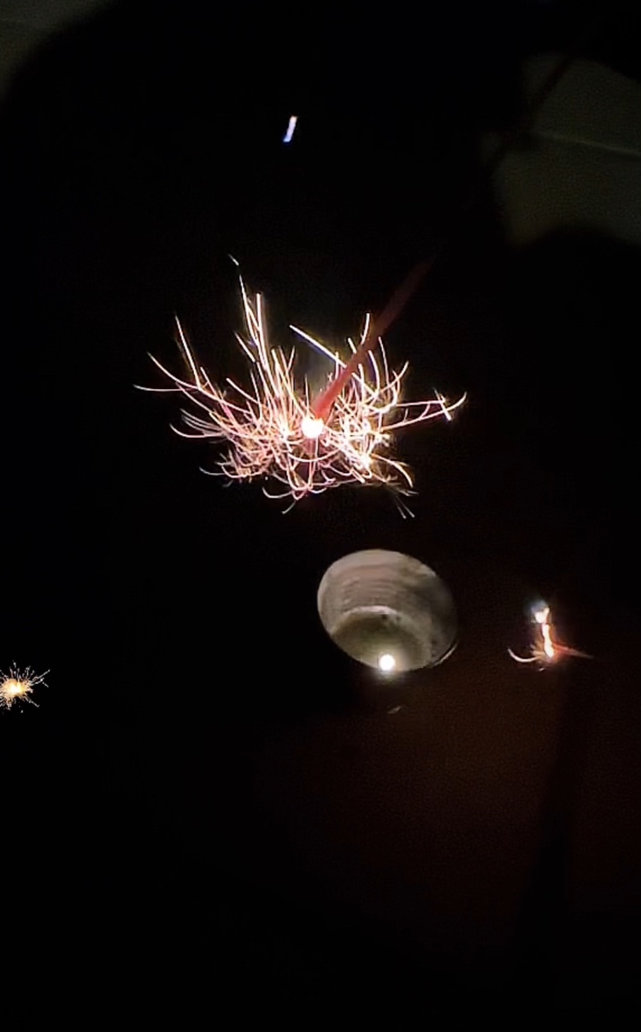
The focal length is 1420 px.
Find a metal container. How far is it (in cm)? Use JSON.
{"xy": [387, 611], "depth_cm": 77.8}
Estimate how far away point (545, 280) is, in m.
0.971
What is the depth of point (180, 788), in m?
0.729
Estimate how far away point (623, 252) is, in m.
1.012
